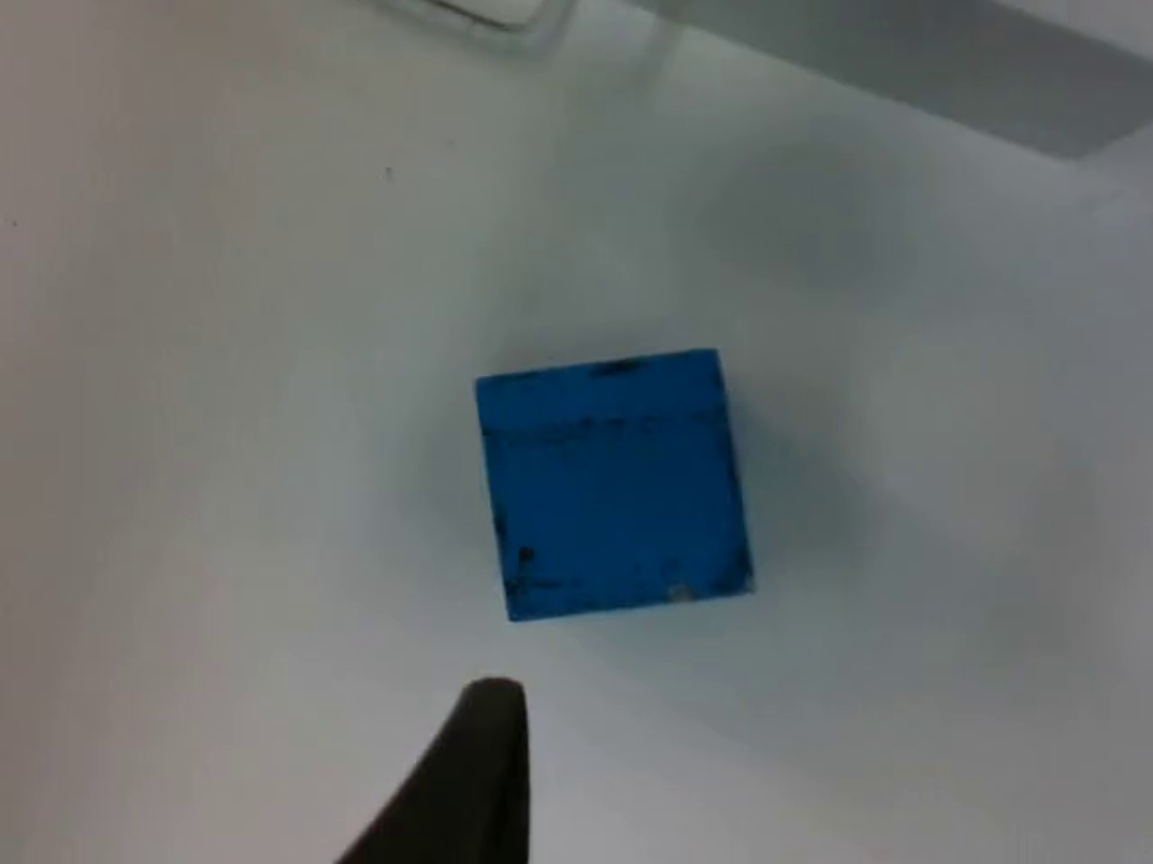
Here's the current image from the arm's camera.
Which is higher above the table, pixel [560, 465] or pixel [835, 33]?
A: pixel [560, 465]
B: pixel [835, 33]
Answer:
A
